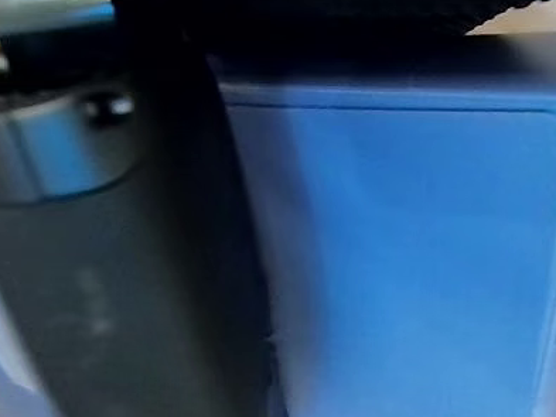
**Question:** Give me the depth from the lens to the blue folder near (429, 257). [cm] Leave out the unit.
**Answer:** 6.8

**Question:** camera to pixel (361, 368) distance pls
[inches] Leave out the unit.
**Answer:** 3.5

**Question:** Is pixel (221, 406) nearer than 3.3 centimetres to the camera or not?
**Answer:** No

